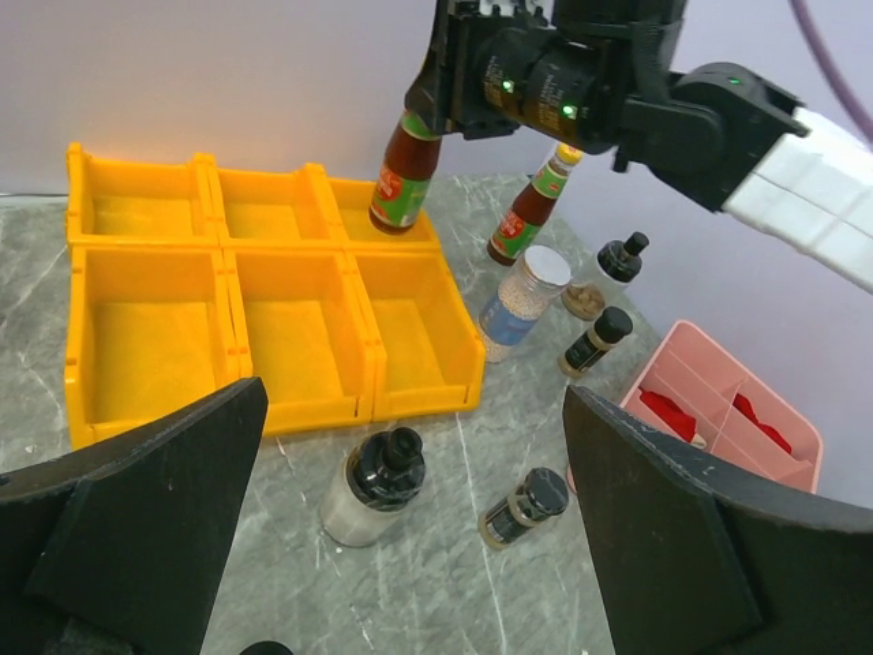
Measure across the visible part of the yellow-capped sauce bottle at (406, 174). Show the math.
Physical size ≈ 4.7 cm
Edge pixels: (382, 166), (428, 183)
Apparent size = √((428 − 382)² + (183 − 166)²) = 49 px
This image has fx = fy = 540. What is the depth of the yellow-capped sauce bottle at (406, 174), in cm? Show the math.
Distance = focal length × physical size ÷ apparent size = 540 × 4.7 ÷ 49 = 51.8 cm
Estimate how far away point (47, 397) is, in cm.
44.2
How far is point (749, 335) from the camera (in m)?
0.75
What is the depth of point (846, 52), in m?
0.60
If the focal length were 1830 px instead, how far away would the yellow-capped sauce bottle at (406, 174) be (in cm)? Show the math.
Distance = focal length × physical size ÷ apparent size = 1830 × 4.7 ÷ 49 = 175.5 cm
